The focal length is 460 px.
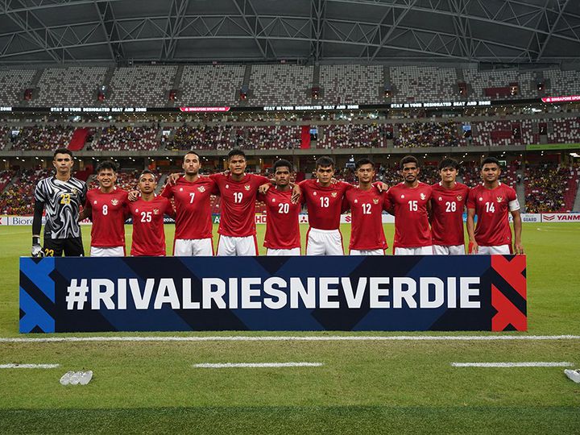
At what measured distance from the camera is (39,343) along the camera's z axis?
5551 millimetres

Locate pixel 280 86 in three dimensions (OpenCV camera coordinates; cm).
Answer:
(-113, -1581, 5571)

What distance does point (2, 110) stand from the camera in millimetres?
53482

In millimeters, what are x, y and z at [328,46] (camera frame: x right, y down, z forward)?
(4581, -20542, 55474)

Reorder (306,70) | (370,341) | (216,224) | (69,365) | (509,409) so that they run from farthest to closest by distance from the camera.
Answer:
(306,70) > (216,224) > (370,341) > (69,365) > (509,409)

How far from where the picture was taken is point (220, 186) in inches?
292

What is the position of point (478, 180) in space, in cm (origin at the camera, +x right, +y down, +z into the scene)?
(2058, -408, 5072)

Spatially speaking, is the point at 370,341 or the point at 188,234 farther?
the point at 188,234

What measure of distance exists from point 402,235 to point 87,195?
521cm

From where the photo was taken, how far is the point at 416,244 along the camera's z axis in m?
7.36

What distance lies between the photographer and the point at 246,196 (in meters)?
7.37

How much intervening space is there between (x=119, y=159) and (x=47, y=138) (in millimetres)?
8312

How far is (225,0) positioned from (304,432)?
161ft

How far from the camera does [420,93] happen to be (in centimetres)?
5434

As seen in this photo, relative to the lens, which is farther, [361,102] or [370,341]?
[361,102]

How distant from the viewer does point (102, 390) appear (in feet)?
13.4

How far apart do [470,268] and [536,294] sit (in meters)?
3.45

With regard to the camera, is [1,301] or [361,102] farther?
[361,102]

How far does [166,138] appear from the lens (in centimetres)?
5497

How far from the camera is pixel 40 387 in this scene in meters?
4.12

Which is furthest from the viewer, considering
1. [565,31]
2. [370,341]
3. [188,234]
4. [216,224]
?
[565,31]

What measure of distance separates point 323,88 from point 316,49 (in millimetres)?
4455

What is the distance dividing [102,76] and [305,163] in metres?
27.2
